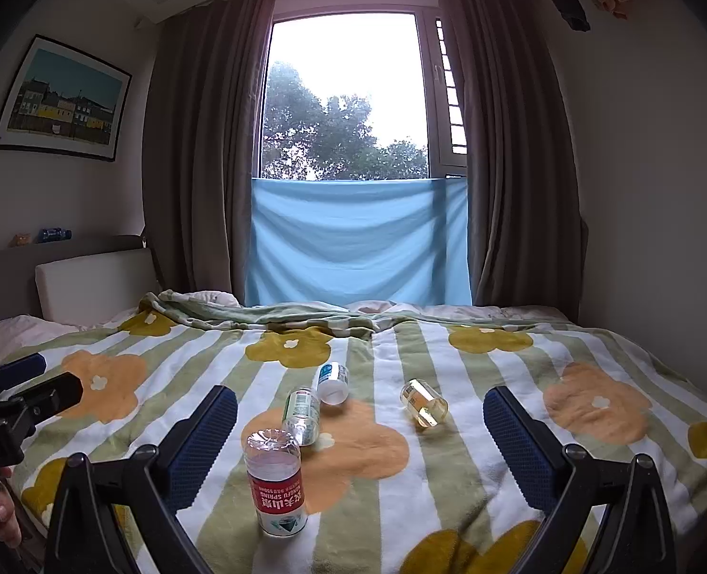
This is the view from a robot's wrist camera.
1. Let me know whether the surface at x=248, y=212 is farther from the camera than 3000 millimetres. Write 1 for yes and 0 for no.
0
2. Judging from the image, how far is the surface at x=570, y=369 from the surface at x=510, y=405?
623 millimetres
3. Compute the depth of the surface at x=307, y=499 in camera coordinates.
293 millimetres
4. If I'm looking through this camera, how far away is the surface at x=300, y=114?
1267 millimetres
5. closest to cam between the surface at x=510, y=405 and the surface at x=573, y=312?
the surface at x=510, y=405
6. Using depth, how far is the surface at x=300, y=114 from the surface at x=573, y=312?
1668 millimetres
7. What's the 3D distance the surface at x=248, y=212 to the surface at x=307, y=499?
1208 millimetres
